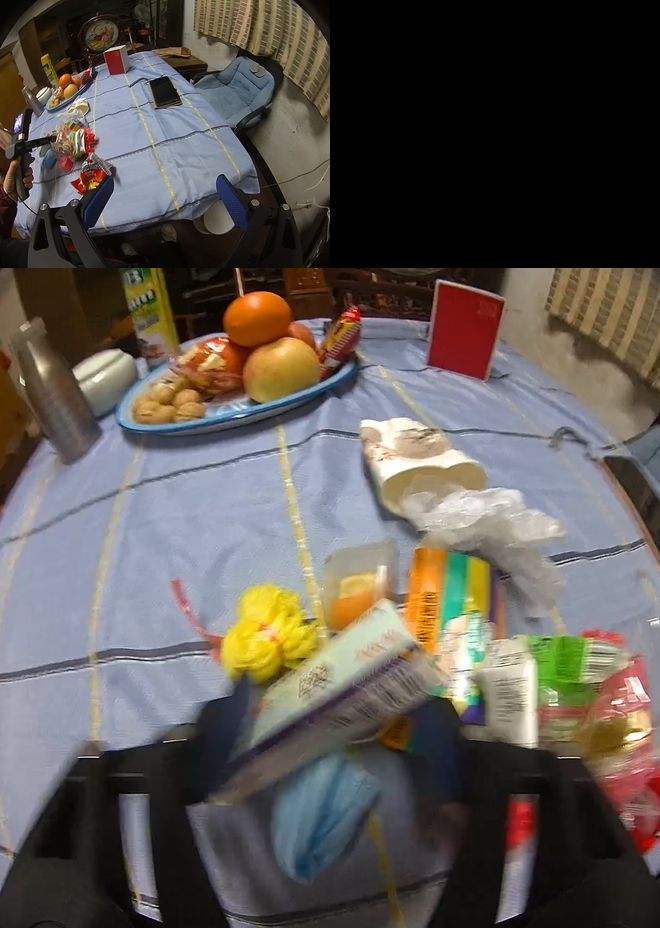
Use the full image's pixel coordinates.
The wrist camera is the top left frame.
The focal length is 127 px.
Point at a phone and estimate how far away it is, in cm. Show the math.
Location: (166, 91)
Edge pixels: (152, 94), (174, 88)
Apparent size = √((174 - 152)² + (94 - 88)²) = 23 px
Physical size ≈ 7.7 cm
Distance from the camera = focal length · physical size / apparent size = 127 · 7.7 / 23 = 42.5 cm
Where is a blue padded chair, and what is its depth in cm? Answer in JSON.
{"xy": [237, 92], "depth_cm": 84.9}
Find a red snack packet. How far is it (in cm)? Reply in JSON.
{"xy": [92, 175], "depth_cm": 22.5}
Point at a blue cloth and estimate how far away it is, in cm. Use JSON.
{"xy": [165, 128], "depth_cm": 33.5}
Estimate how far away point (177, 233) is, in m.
0.73
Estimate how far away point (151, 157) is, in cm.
28.7
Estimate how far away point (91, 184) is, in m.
0.22
